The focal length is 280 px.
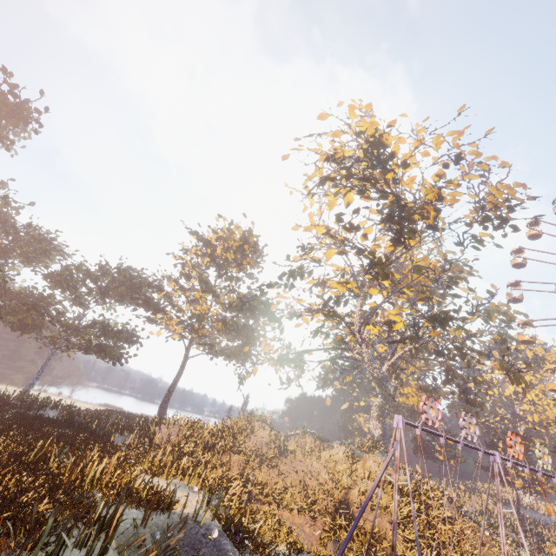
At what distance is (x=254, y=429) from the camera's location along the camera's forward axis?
23.1 meters

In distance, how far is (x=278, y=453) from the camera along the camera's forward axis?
21453 millimetres

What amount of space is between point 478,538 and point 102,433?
26606 millimetres

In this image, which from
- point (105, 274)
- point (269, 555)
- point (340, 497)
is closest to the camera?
point (269, 555)

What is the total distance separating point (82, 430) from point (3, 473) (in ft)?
36.2

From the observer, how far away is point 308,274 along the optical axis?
19719 millimetres

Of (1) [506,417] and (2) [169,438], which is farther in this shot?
(1) [506,417]

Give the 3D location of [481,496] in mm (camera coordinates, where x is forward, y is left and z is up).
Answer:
(49438, -36228, -38855)

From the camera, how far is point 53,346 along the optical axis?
122 feet

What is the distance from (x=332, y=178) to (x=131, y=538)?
63.6 ft

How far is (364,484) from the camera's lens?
17984mm

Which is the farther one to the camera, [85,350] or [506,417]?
[506,417]

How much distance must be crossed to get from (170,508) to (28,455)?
5.49 meters

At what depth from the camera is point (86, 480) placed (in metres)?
10.0

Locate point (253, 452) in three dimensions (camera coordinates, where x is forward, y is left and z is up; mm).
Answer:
(20844, 1856, -13060)

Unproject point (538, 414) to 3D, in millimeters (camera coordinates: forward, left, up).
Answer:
(64438, -60309, -31715)

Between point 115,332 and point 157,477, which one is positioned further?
point 115,332

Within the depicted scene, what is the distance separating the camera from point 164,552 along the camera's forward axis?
29.2 ft

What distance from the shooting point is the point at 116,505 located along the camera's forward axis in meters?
7.98

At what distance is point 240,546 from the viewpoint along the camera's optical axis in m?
10.4

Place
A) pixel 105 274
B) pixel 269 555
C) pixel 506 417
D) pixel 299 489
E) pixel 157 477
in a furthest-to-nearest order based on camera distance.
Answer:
pixel 506 417 > pixel 105 274 > pixel 299 489 > pixel 157 477 > pixel 269 555

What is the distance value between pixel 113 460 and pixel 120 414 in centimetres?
2915

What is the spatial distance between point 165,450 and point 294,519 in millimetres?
9515
